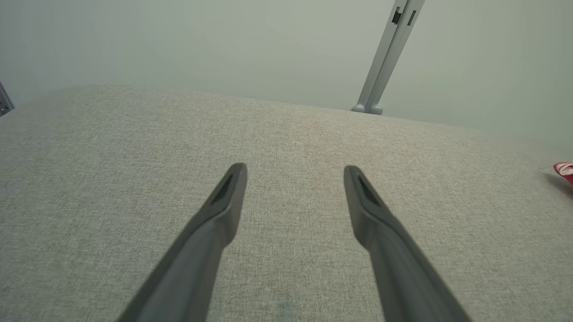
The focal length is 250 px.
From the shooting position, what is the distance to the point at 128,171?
0.218 metres

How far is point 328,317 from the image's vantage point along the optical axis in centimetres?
15.7

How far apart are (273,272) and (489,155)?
355 mm

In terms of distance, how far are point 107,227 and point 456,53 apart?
0.801m

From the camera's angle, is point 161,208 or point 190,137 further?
point 190,137

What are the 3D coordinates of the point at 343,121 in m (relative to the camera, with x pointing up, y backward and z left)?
(0.057, -0.354, -0.082)

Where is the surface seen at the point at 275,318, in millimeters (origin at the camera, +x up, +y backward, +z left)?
(-98, -151, 7)

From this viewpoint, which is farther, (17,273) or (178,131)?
(178,131)

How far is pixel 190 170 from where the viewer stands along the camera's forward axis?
23.0 cm

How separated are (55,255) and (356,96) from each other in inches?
27.19

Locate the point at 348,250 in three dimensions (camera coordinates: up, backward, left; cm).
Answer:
(-7.1, -19.3, -4.9)

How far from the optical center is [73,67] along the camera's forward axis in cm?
55.0

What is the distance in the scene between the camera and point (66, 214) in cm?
17.8

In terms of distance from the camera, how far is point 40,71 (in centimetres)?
54.4

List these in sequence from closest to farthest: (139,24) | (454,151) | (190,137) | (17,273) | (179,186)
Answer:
(17,273) → (179,186) → (190,137) → (454,151) → (139,24)

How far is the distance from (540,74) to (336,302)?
0.913 metres

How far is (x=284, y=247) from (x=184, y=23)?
0.546m

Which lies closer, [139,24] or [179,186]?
[179,186]

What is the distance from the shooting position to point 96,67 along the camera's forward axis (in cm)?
55.8

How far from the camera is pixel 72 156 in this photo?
0.222 m

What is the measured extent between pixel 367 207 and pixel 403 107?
740mm

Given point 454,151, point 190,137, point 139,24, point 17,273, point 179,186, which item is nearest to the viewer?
point 17,273

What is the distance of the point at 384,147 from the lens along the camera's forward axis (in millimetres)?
312
